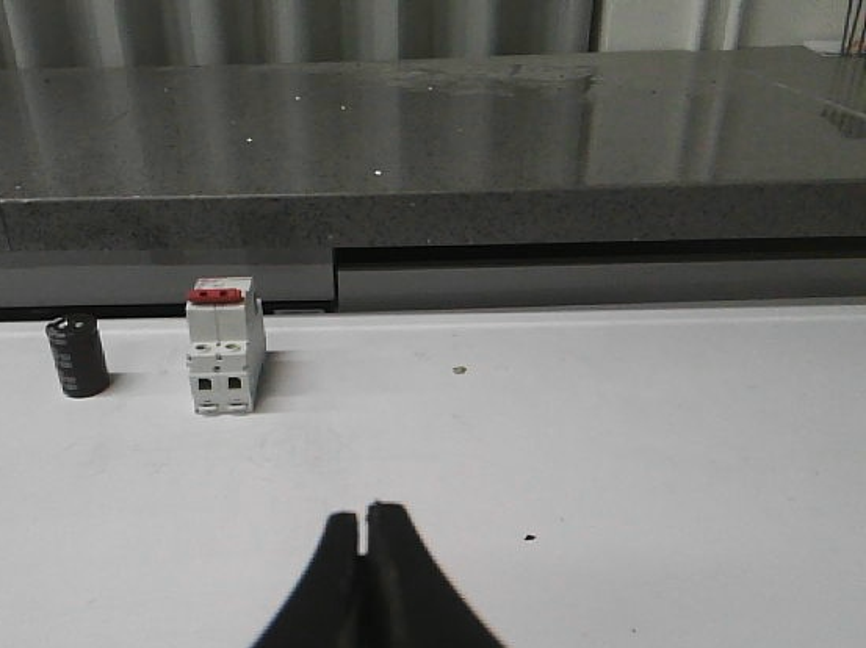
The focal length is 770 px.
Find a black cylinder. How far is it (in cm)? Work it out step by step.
Pixel: (74, 337)
Edge pixels: (68, 317), (88, 396)
Size in pixels = √((88 − 68)² + (396 − 317)²) = 81 px
Physical size ≈ 5.1 cm
Distance from the camera = focal length × physical size ÷ size in pixels = 770 × 5.1 ÷ 81 = 48.5 cm
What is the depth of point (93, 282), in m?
0.572
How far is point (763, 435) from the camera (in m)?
0.436
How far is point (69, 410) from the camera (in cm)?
48.1
